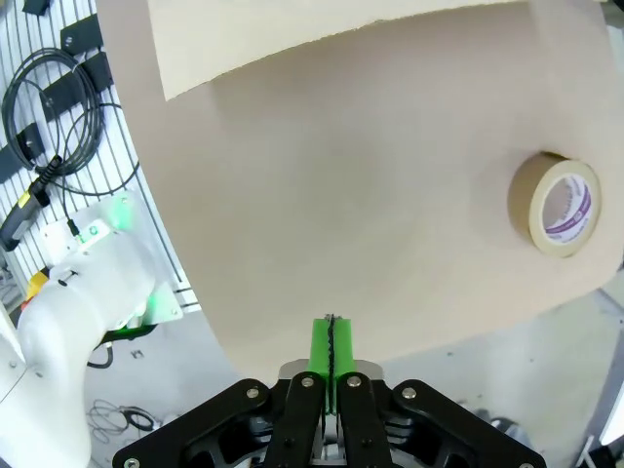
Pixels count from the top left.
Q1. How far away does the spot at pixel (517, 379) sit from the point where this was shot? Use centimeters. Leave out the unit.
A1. 168.6

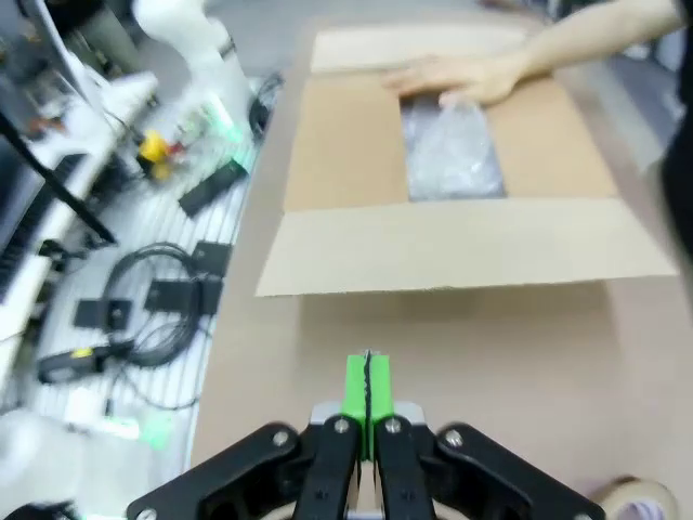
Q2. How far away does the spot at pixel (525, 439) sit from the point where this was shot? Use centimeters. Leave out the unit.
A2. 33.2

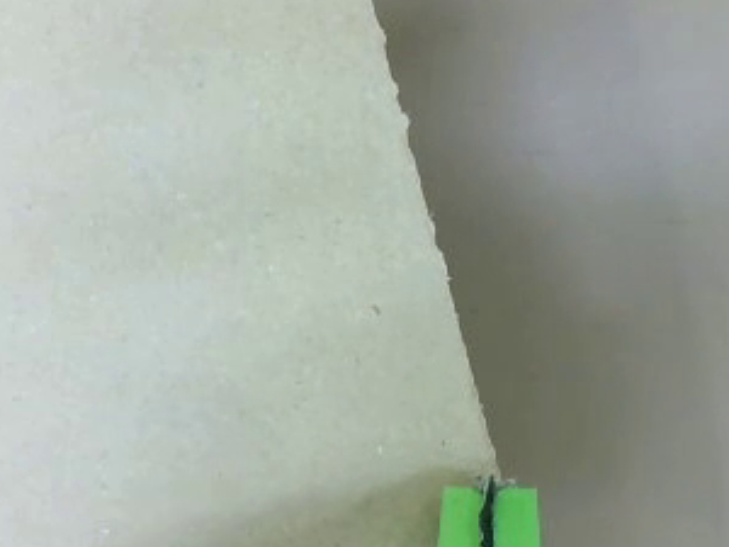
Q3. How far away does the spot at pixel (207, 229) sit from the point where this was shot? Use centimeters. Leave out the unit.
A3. 13.4

